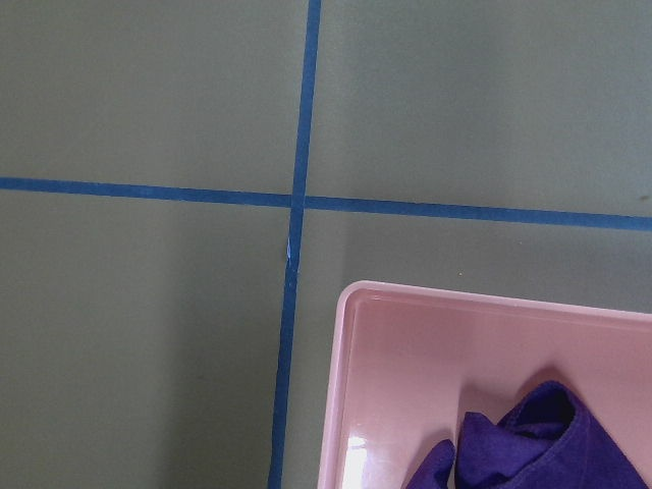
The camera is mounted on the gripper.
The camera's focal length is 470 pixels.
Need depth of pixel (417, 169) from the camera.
36.4 centimeters.
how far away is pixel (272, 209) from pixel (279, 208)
0.6 centimeters.
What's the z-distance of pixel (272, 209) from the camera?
36.7 centimeters.
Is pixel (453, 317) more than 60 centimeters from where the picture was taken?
No.
